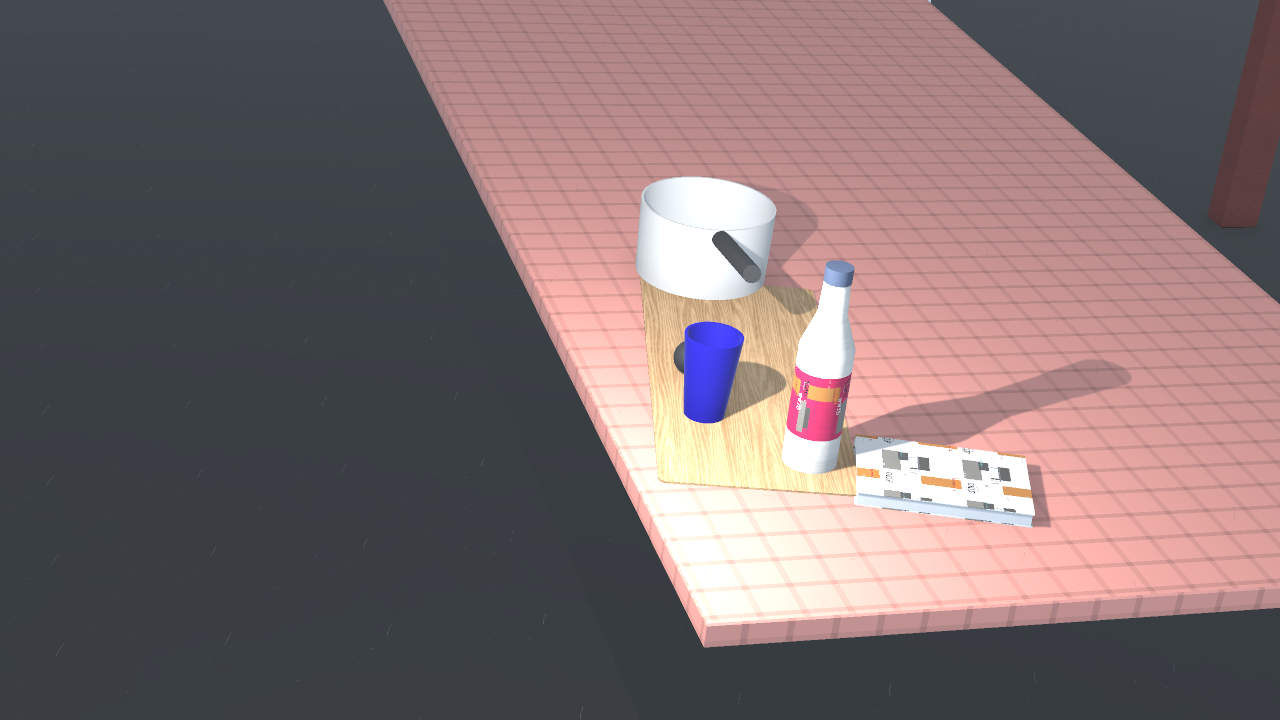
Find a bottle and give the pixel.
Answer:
(822, 378)

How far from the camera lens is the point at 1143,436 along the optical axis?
2.475 meters

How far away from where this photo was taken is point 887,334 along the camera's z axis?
2.644 metres

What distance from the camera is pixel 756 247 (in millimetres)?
2667

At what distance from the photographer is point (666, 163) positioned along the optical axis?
306.9 cm

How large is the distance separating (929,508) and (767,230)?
0.537 m

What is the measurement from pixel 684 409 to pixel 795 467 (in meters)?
0.156

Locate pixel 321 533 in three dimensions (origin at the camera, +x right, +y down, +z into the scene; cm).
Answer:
(-47.9, 26.1, 325.2)

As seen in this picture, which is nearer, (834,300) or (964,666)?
(834,300)

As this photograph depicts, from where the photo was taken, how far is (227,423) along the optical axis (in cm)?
351.7

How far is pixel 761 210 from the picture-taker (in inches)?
108.29

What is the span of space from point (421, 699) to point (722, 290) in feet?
2.340

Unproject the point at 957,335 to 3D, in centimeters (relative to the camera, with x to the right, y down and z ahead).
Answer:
(39.1, -3.0, 266.3)

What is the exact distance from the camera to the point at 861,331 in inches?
104.10

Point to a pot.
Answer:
(703, 250)

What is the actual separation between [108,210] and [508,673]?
1657 mm

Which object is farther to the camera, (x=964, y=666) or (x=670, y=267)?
(x=964, y=666)

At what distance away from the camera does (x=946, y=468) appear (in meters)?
2.325
